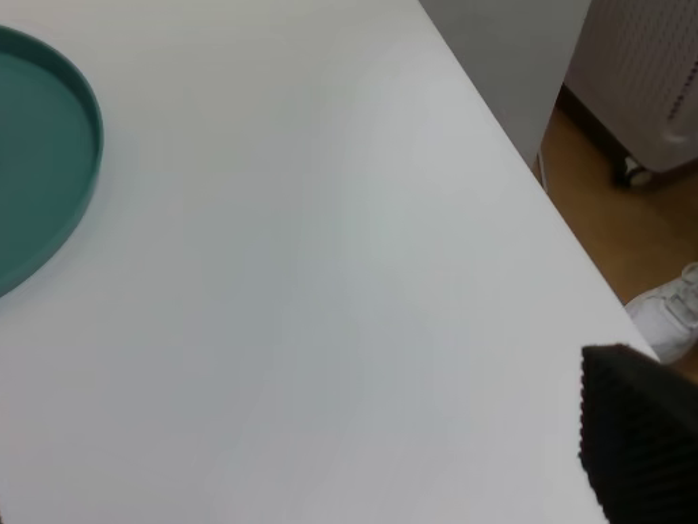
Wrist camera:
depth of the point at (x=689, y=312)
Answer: 1.223 m
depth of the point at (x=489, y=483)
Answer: 0.325 m
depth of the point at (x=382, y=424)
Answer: 0.342 m
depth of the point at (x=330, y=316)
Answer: 0.375 m
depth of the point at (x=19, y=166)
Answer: 0.435 m
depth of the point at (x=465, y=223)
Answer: 0.408 m
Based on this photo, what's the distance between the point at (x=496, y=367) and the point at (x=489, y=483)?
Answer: 0.053 m
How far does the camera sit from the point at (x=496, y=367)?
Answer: 0.357 m
